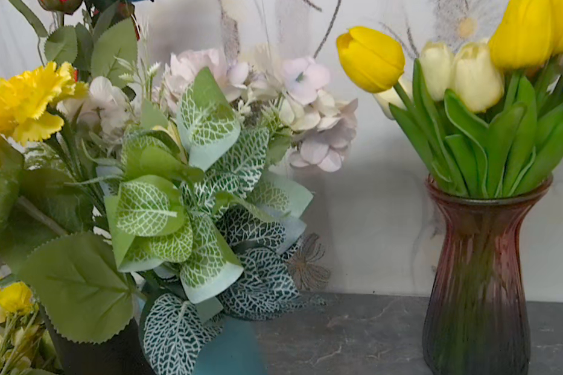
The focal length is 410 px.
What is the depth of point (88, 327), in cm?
26.9
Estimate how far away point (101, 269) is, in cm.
27.5
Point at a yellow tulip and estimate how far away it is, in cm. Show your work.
Location: (372, 58)
Opposite edges: (352, 27), (391, 86)
Apparent size = √((391 − 352)² + (86 − 27)²) = 71 px
Real size ≈ 4.3 cm
Depth = focal length × real size / apparent size = 410 × 4.3 / 71 = 24.8 cm
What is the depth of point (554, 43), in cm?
26.6
